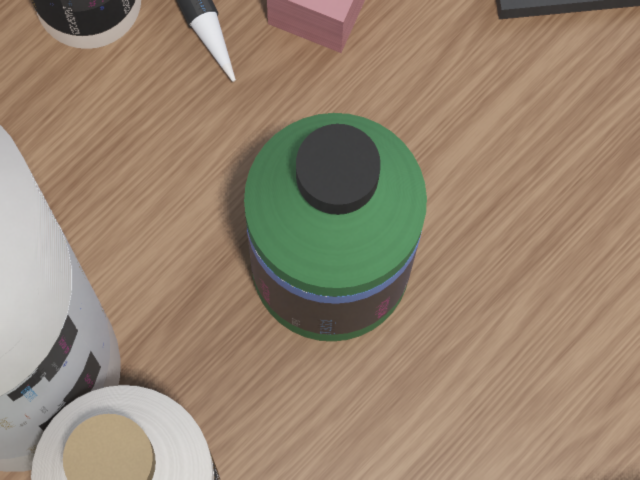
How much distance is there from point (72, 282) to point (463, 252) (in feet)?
0.721

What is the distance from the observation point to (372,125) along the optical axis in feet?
2.039

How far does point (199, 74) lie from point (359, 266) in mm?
171

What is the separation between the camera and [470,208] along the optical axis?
28.40 inches

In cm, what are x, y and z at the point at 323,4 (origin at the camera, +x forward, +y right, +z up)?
(70.7, 0.2, 10.2)

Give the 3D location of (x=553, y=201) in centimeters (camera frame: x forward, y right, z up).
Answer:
(72.3, 10.3, 1.7)

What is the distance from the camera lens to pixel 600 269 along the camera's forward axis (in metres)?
0.715

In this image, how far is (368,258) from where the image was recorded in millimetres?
603

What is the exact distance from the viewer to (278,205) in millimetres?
601

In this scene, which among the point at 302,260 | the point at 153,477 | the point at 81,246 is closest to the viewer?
the point at 153,477

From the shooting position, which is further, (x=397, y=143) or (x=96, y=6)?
(x=96, y=6)

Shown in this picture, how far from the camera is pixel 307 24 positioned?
0.724 meters

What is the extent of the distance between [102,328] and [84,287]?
0.170 feet

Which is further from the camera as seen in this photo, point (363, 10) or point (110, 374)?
point (363, 10)

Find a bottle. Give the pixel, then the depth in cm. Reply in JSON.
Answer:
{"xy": [333, 224], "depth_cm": 59.1}

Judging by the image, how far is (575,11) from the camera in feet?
2.446

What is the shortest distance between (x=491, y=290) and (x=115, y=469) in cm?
22.7

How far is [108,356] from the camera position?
65.7 cm
